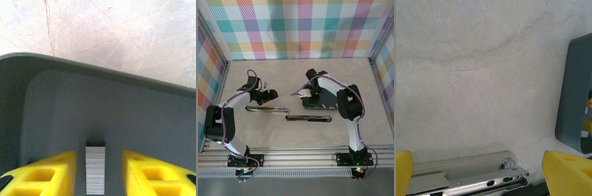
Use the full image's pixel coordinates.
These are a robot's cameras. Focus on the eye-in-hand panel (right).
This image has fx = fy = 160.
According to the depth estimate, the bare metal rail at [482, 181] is 151 mm from the camera.
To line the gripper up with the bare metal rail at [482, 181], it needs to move 6 mm to the right.
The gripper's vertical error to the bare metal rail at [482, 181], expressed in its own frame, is 65 mm down.
